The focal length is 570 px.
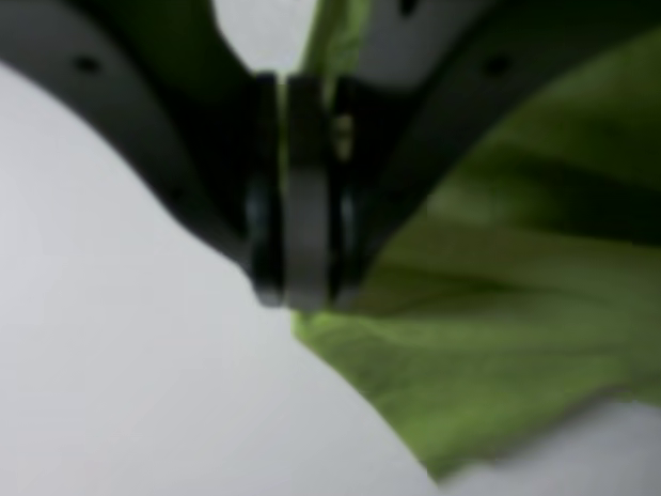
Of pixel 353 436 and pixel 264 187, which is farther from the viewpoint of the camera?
pixel 353 436

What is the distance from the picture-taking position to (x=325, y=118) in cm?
9.7

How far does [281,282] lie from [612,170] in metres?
0.184

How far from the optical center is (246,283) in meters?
0.197

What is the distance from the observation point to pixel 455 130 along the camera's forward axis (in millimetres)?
68

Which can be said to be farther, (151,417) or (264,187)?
(151,417)

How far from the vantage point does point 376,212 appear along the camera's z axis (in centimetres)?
8.8

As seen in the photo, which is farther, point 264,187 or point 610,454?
point 610,454

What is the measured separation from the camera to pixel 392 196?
8.4 centimetres

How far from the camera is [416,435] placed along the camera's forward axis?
20.6 cm

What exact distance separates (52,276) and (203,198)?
0.122 meters

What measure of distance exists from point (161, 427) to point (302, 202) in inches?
4.84

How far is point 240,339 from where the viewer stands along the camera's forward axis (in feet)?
0.638

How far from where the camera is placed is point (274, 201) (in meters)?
0.096

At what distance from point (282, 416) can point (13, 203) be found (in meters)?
0.114

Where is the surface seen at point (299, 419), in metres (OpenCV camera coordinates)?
(-0.011, 0.059, 0.197)

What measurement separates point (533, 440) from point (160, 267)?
14.8 centimetres

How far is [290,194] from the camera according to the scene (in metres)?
0.095

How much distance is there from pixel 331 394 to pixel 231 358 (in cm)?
3.7

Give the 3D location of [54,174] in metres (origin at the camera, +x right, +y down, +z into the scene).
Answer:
(-0.092, -0.024, 0.184)

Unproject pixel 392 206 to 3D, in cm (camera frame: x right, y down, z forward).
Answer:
(0.9, -0.6, 8.7)
